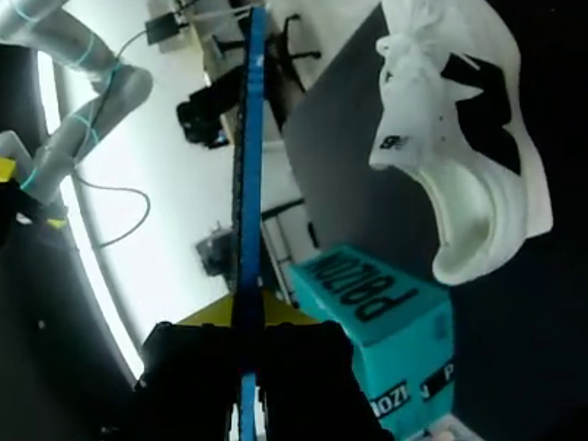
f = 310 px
When you look at this photo, can you tell me which of the two, the spot at pixel (175, 232) or the spot at pixel (483, 38), is positioned farther away from the camera that took it?
=> the spot at pixel (175, 232)
How far is the spot at pixel (195, 262) from the spot at pixel (415, 60)?
=> ~3.23 meters
From the camera, how far is the spot at pixel (66, 409)?
=> ~2.09 meters
What distance separates the spot at pixel (66, 409) from the spot at pixel (483, 38)?
=> ~3.78 meters
What's the camera's distance to the spot at pixel (415, 60)?
=> ~0.20 meters
camera to the spot at pixel (195, 262) distance pls
=> ~3.17 meters
what depth is the spot at pixel (213, 125) at
=> ~2.88 meters
How far is the spot at pixel (28, 246) from where the picture was taken?
=> ~2.37 meters
